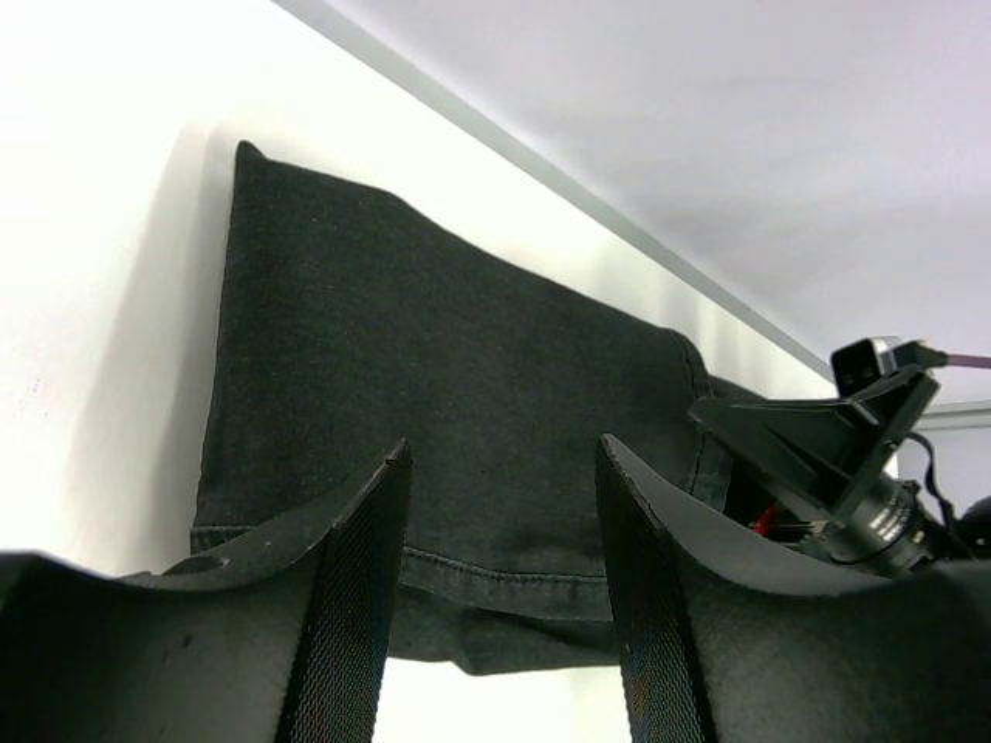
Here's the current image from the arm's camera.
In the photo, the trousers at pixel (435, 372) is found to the left of the gripper.
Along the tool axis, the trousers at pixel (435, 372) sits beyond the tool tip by 0.104 metres.
